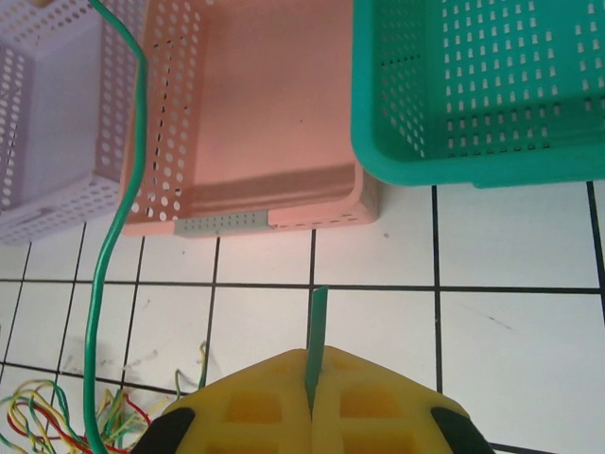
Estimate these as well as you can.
Seen from the camera, the surface at 161,291 lies at a depth of 37.7 cm.
Seen from the camera, the teal basket at 474,165 lies at a depth of 18.0 cm.
Seen from the camera, the surface at 93,232 lies at a depth of 43.9 cm.
Seen from the camera, the pink basket at 284,181 lies at a depth of 34.4 cm.
